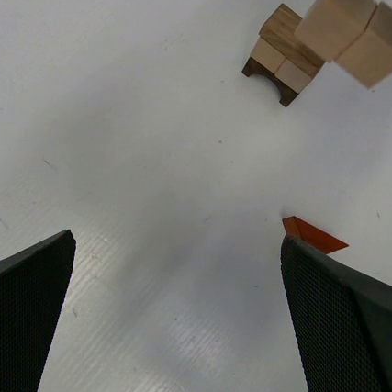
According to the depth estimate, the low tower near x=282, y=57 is 31.4 centimetres from the camera.
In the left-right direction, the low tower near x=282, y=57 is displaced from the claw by 8.5 centimetres right.
